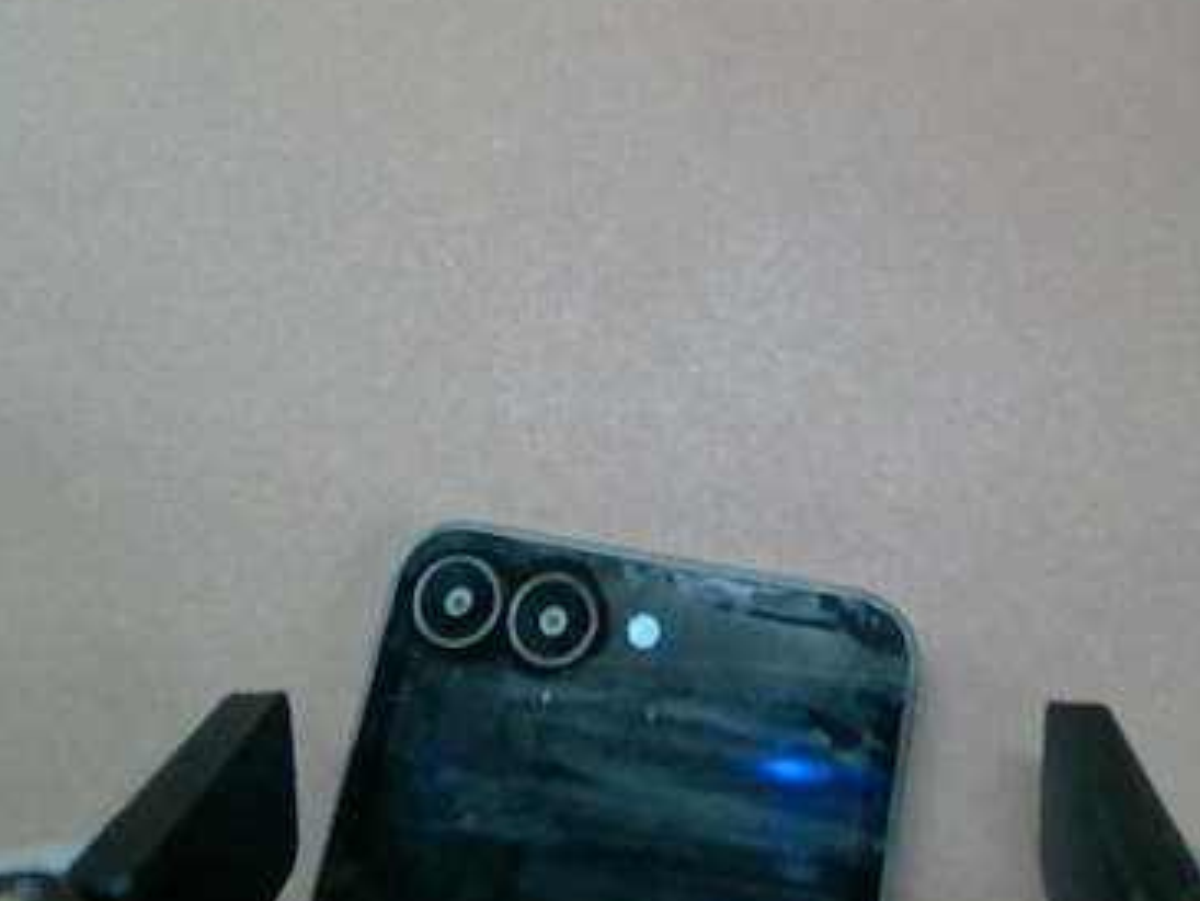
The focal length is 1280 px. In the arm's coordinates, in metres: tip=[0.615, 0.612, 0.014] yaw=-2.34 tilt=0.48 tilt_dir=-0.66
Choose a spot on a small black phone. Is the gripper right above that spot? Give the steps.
Small black phone: at (596, 827)
Going straight down, the gripper lands at: (684, 735)
Offset right in the picture ~ -0.011 m
Offset up in the picture ~ -0.010 m
Picture right, in the arm's axes = (cos(yaw), sin(yaw)) = (cos(-2.34), sin(-2.34)) = (-0.696, -0.718)
Picture up, in the arm's axes = (-sin(yaw), cos(yaw)) = (0.718, -0.696)
Move = offset right * picture right + offset up * picture up = -0.011 * (-0.696, -0.718) + (-0.010) * (0.718, -0.696) = (0.000, 0.015) m
Target = tip + move = (0.615, 0.612) + (0.000, 0.015) = (0.615, 0.627) m
Length of the move = sqrt(0.000**2 + 0.015**2) = 0.015 m
Lined up (within 0.02 m)? 0.015 < 0.02, so yes
